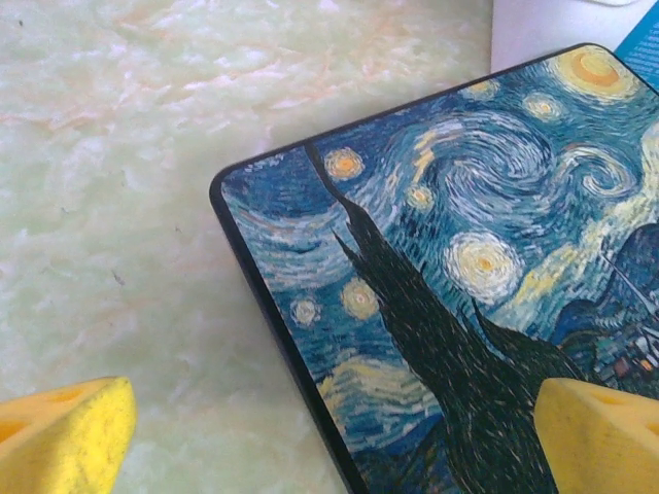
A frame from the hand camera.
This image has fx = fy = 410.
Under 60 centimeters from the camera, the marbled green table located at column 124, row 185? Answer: Yes
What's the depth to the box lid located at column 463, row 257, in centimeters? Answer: Its depth is about 16.6 centimeters.
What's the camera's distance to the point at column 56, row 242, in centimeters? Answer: 24.5 centimeters or so.
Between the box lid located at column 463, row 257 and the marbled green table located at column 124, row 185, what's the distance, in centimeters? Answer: Around 22.0 centimeters, point to point.
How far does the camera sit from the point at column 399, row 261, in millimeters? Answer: Roughly 163 millimeters.
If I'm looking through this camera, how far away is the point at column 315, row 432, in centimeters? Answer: Its depth is about 21.0 centimeters.
